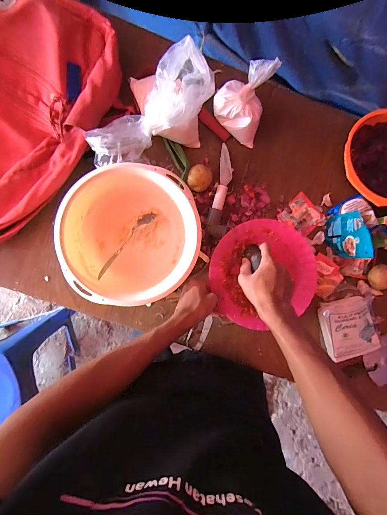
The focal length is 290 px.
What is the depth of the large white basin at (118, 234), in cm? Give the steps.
Opposite edges: (53, 234), (201, 234)
True size across the view ≈ 28.1 cm
Size in pixels = 201 - 53 = 148 px
Depth = focal length * true size / size in pixels = 290 * 28.1 / 148 = 55.1 cm
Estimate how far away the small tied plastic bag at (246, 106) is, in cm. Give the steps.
Opposite edges: (277, 57), (247, 147)
True size across the view ≈ 18.3 cm
Size in pixels = sqrt((277 - 247)^2 + (147 - 57)^2) = 95 px
Depth = focal length * true size / size in pixels = 290 * 18.3 / 95 = 55.9 cm
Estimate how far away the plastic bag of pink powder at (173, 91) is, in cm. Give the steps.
Opposite edges: (188, 35), (188, 147)
True size across the view ≈ 21.1 cm
Size in pixels = 147 - 35 = 112 px
Depth = focal length * true size / size in pixels = 290 * 21.1 / 112 = 54.6 cm
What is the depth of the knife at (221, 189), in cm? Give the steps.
Opposite edges: (226, 145), (210, 226)
True size across the view ≈ 17.4 cm
Size in pixels = sqrt((226 - 210)^2 + (226 - 145)^2) = 83 px
Depth = focal length * true size / size in pixels = 290 * 17.4 / 83 = 60.8 cm
